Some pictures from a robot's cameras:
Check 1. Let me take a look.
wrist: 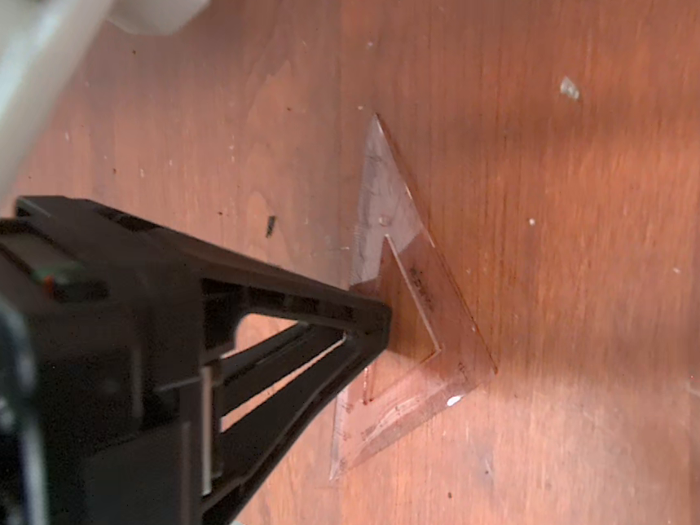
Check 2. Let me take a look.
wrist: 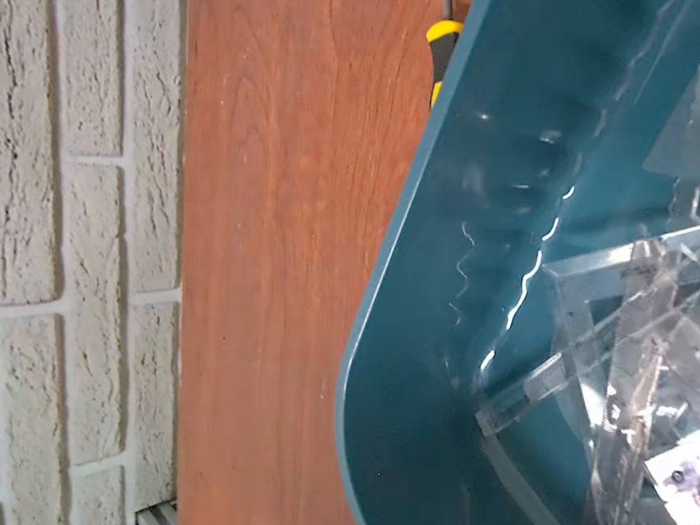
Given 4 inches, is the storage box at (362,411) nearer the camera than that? nope
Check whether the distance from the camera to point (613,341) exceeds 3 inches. yep
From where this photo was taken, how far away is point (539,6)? roughly 5.6 inches
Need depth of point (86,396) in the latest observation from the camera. roughly 22.1 inches
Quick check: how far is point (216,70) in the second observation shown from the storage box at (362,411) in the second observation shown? roughly 11.1 inches
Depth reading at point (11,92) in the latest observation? roughly 19.6 inches
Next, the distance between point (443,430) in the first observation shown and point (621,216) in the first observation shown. roughly 3.0 inches
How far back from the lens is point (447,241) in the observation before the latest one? roughly 6.0 inches
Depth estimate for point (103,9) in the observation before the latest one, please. roughly 4.5 inches
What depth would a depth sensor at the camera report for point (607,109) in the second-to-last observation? roughly 4.5 inches
